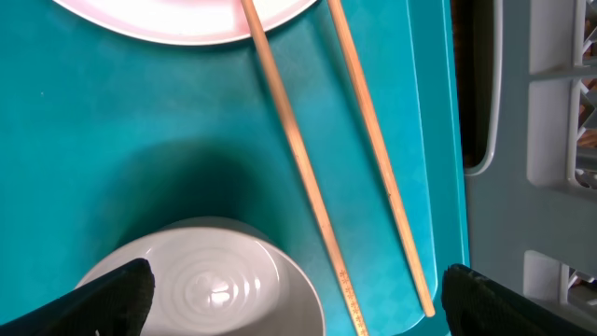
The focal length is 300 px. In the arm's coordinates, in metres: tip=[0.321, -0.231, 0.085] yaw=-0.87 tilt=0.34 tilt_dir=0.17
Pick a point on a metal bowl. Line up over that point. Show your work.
Metal bowl: at (214, 279)
Going straight down, the gripper lands at: (272, 201)
Offset right in the image: about -0.035 m
Offset up in the image: about -0.043 m
Image right, in the arm's axes = (cos(yaw), sin(yaw)) = (cos(-0.87), sin(-0.87)) = (0.645, -0.764)
Image up, in the arm's axes = (-sin(yaw), cos(yaw)) = (0.764, 0.645)
Move = offset right * image right + offset up * image up = -0.035 * (0.645, -0.764) + (-0.043) * (0.764, 0.645) = (-0.055, -0.001) m
Goal = tip + move = (0.321, -0.231) + (-0.055, -0.001) = (0.266, -0.232) m
Distance to move = sqrt((-0.055)^2 + (-0.001)^2) = 0.055 m
Lined up before moving (within 0.02 m)? 0.055 >= 0.02, so no
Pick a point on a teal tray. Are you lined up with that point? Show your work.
Teal tray: at (112, 121)
Going straight down, the gripper lands at: (272, 201)
Offset right in the image: about -0.083 m
Offset up in the image: about 0.047 m
Image right, in the arm's axes = (cos(yaw), sin(yaw)) = (cos(-0.87), sin(-0.87)) = (0.645, -0.764)
Image up, in the arm's axes = (-sin(yaw), cos(yaw)) = (0.764, 0.645)
Move = offset right * image right + offset up * image up = -0.083 * (0.645, -0.764) + 0.047 * (0.764, 0.645) = (-0.018, 0.094) m
Goal = tip + move = (0.321, -0.231) + (-0.018, 0.094) = (0.303, -0.137) m
Distance to move = sqrt((-0.018)^2 + 0.094^2) = 0.096 m
Lined up (within 0.02 m)? 0.096 >= 0.02, so no
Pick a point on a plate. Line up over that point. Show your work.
Plate: at (187, 19)
Going straight down, the gripper lands at: (272, 201)
Offset right in the image: about -0.041 m
Offset up in the image: about 0.095 m
Image right, in the arm's axes = (cos(yaw), sin(yaw)) = (cos(-0.87), sin(-0.87)) = (0.645, -0.764)
Image up, in the arm's axes = (-sin(yaw), cos(yaw)) = (0.764, 0.645)
Move = offset right * image right + offset up * image up = -0.041 * (0.645, -0.764) + 0.095 * (0.764, 0.645) = (0.046, 0.093) m
Goal = tip + move = (0.321, -0.231) + (0.046, 0.093) = (0.367, -0.138) m
Distance to move = sqrt(0.046^2 + 0.093^2) = 0.104 m
Lined up before moving (within 0.02 m)? 0.104 >= 0.02, so no
